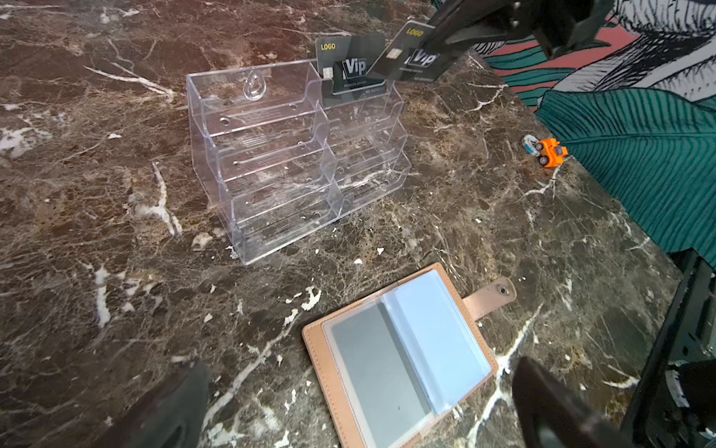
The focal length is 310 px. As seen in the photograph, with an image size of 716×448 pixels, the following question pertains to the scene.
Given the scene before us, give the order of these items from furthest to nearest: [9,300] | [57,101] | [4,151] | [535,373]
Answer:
1. [57,101]
2. [4,151]
3. [9,300]
4. [535,373]

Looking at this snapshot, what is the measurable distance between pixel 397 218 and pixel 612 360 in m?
0.28

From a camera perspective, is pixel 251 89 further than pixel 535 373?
Yes

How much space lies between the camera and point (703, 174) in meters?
0.50

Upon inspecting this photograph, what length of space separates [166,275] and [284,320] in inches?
3.68

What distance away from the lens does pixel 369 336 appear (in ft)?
0.87

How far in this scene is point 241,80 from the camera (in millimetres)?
232

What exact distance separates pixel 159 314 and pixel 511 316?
325 millimetres

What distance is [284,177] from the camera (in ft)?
1.04

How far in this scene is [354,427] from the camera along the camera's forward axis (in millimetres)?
233

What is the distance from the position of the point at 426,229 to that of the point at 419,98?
22.2cm

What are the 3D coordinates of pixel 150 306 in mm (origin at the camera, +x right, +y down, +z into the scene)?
(-147, 53, 227)

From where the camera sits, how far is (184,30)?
1.178 ft

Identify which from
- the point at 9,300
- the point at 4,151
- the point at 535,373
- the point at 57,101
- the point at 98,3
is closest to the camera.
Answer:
the point at 535,373

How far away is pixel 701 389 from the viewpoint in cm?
34.5

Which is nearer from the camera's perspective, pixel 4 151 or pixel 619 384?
pixel 4 151

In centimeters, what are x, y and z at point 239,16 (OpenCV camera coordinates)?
(-16.2, -26.6, 40.8)

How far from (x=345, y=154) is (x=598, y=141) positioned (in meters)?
0.54

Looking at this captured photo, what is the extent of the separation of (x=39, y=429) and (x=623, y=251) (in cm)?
64.8

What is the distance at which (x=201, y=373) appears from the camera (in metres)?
0.10

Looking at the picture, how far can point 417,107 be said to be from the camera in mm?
460

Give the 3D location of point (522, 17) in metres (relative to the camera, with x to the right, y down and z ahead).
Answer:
(0.114, -0.133, 0.205)

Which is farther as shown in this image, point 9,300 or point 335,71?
point 335,71
